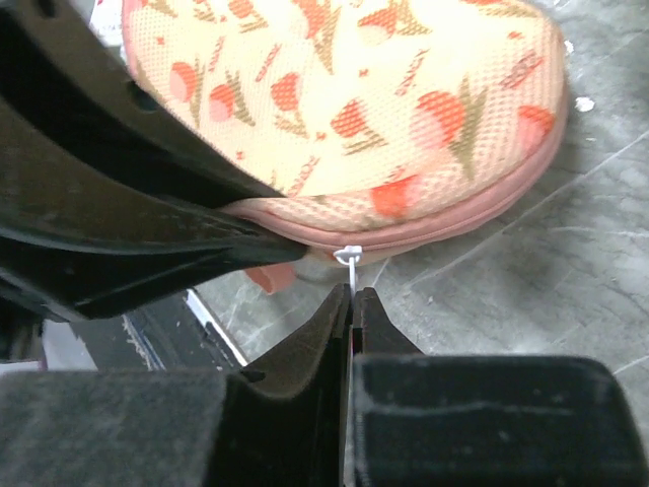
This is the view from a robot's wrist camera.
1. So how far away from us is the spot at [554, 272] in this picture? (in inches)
7.2
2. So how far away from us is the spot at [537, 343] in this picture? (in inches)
7.2
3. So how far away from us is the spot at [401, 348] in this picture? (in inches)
3.4
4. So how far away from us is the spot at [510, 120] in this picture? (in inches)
5.6
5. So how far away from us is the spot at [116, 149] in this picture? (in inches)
4.7
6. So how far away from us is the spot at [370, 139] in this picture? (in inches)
7.1
